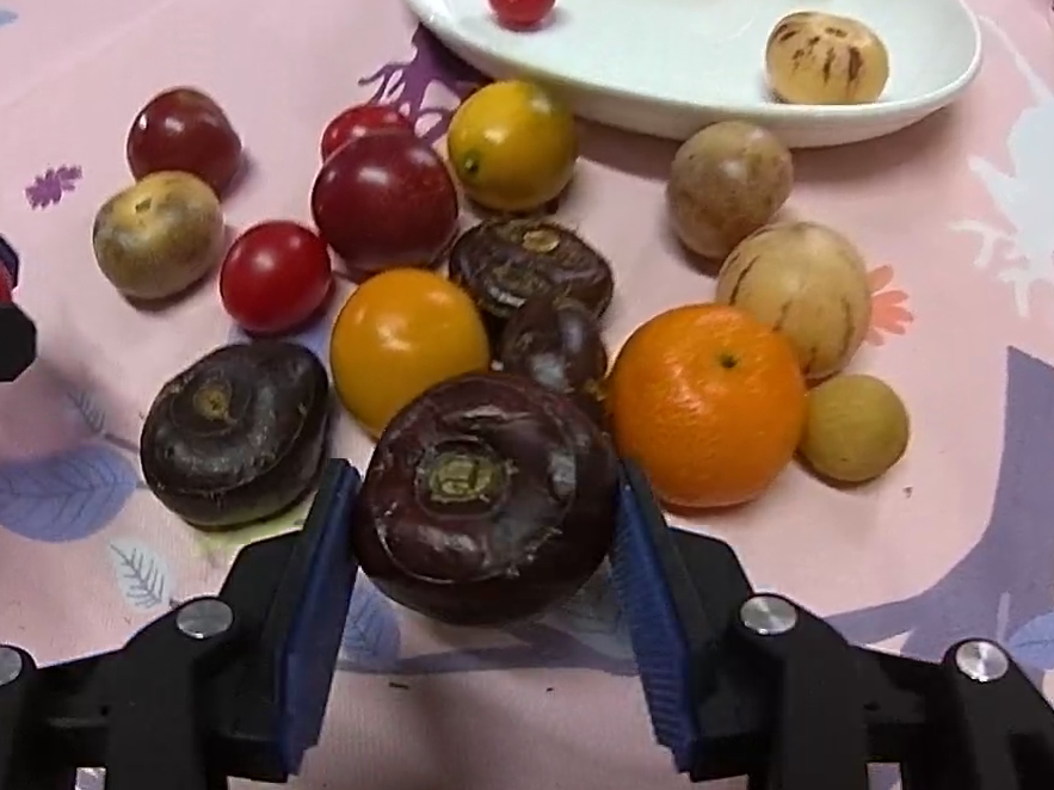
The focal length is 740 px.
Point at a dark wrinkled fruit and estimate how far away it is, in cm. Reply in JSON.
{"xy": [482, 517], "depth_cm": 10.5}
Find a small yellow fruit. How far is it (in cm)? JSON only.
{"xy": [854, 420], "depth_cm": 14.9}
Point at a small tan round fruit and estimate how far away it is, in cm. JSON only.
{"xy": [727, 189], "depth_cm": 18.6}
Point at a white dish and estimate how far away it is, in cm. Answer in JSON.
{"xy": [648, 43], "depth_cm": 28.5}
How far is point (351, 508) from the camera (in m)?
0.113
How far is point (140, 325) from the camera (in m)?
0.202
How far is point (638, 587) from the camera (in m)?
0.096
